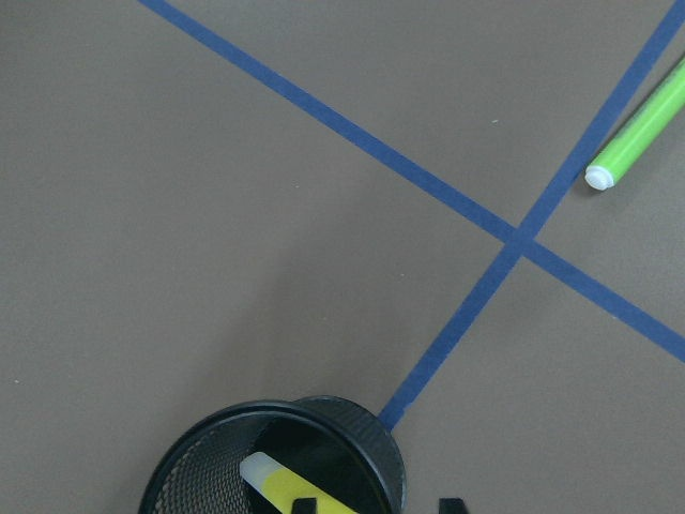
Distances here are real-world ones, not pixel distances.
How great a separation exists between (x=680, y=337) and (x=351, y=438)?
6.54 inches

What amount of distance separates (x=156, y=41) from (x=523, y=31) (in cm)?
22.9

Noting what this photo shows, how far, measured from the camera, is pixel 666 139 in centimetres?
25.9

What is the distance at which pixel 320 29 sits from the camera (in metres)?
0.305

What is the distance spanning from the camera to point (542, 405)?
0.242m

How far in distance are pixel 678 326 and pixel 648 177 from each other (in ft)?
0.252

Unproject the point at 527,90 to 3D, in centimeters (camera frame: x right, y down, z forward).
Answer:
(10.3, -9.4, 27.6)

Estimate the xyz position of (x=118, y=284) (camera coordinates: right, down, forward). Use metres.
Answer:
(-0.132, 0.015, 0.292)

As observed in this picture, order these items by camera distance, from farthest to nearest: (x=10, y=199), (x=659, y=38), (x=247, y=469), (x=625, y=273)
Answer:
(x=10, y=199)
(x=659, y=38)
(x=625, y=273)
(x=247, y=469)

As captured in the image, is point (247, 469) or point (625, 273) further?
point (625, 273)

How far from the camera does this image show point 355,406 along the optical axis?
0.835 feet

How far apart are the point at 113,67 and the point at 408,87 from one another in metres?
0.193

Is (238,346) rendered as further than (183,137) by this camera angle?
No

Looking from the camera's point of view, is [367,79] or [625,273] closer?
[625,273]

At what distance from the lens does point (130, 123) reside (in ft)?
1.029

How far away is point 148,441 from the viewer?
27.0 centimetres

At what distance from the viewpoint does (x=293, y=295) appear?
0.896 feet

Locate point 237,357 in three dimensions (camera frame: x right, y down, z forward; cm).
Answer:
(-5.8, 5.4, 27.1)

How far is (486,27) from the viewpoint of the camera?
0.944ft

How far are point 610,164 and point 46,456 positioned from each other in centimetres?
34.1

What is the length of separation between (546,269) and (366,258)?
0.093 m

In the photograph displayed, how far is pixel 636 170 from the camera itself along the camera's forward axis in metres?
0.258

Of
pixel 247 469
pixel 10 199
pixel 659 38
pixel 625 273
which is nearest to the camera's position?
pixel 247 469
